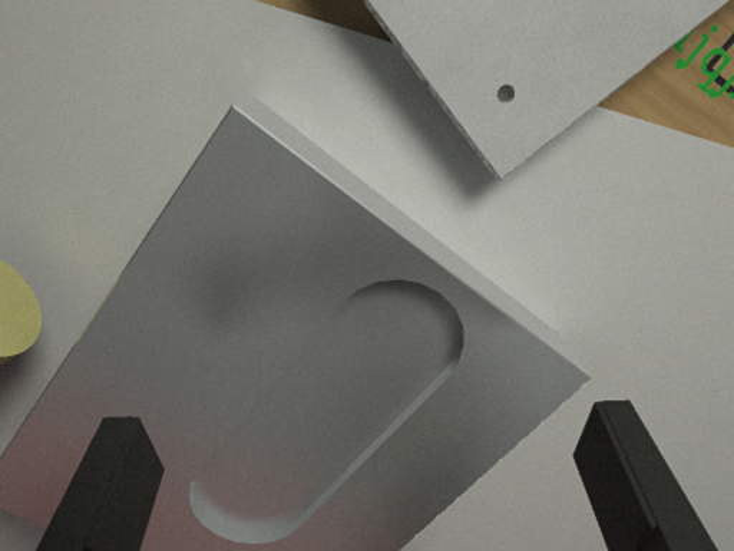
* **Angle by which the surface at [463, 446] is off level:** 0°
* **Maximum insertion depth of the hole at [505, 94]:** 0.003 metres
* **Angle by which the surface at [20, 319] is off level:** 90°
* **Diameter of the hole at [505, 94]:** 0.004 metres
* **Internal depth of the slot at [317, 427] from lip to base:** 0.004 metres
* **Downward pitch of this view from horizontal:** 67°
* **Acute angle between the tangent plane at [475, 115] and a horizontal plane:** 0°
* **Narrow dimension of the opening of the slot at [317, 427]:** 0.036 metres
